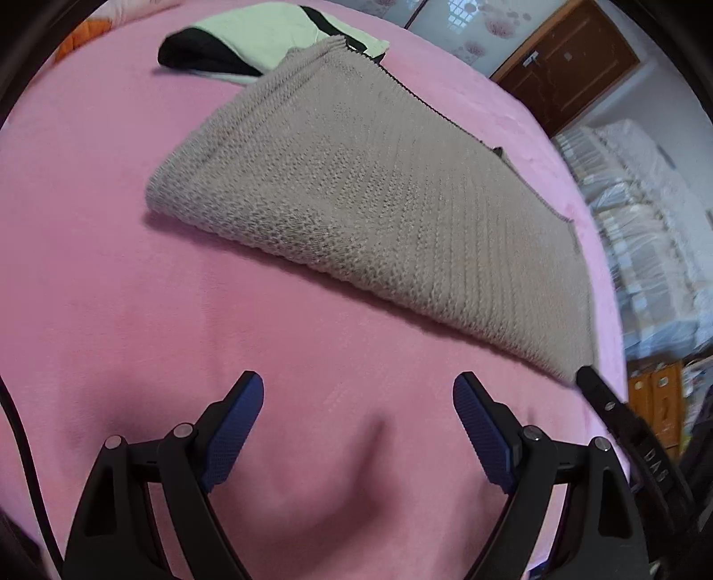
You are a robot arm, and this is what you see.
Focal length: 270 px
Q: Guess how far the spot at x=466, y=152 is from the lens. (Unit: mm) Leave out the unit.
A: 302
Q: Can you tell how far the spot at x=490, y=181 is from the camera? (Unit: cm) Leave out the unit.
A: 30.0
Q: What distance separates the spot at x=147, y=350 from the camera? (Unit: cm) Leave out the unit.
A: 11.9
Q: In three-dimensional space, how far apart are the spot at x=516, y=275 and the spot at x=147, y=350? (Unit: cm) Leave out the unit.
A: 30.5
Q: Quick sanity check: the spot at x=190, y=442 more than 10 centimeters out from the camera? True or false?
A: false
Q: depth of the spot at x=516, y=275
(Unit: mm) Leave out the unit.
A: 242
